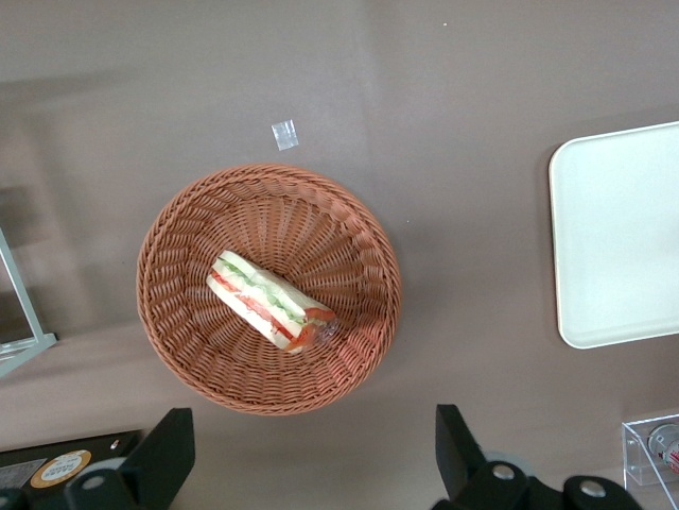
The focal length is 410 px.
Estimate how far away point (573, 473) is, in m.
0.581
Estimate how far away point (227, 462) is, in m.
0.573
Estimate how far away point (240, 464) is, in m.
0.574
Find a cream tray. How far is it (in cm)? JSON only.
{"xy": [614, 245], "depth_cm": 50.6}
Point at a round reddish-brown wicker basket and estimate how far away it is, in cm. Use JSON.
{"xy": [180, 351], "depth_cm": 49.0}
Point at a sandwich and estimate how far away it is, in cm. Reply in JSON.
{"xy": [270, 304], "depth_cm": 41.1}
